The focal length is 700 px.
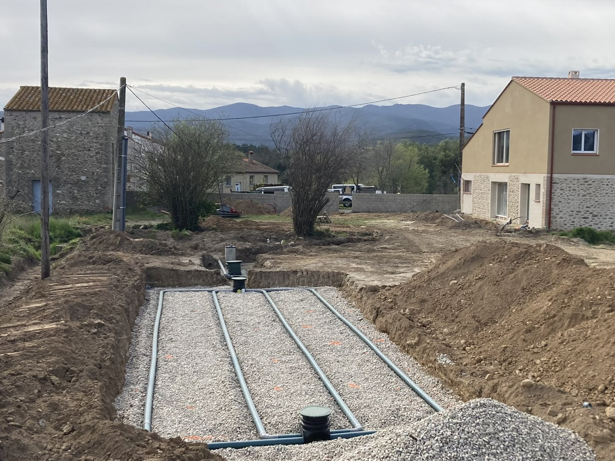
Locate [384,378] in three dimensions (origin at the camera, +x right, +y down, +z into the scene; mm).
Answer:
(1078, 2067, 9806)

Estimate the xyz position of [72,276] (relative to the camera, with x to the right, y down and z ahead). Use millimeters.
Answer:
(-5002, 976, 15415)

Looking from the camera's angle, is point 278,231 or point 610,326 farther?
point 278,231

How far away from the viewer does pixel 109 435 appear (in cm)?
660

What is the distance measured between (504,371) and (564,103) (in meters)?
19.1

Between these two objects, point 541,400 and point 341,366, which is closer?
point 541,400

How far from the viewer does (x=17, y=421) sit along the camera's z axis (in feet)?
22.7

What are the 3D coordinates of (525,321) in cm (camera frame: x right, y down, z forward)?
(341, 143, 1082)

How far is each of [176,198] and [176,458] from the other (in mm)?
22025

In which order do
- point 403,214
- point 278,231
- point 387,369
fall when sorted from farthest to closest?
point 403,214 → point 278,231 → point 387,369

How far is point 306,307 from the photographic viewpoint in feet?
47.1

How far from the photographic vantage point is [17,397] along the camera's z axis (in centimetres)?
751

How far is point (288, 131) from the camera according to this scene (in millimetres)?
31401

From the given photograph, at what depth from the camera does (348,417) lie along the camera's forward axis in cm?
822

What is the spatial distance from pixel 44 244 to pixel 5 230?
590cm

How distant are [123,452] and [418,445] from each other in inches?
103

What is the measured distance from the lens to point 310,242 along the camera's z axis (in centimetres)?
2391

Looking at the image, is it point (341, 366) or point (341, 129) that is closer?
point (341, 366)

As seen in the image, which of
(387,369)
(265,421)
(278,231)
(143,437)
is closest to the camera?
(143,437)

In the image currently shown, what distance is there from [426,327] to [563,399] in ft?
14.6

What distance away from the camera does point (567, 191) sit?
26493 mm

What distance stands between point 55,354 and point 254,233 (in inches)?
678

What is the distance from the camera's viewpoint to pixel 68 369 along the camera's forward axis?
891cm
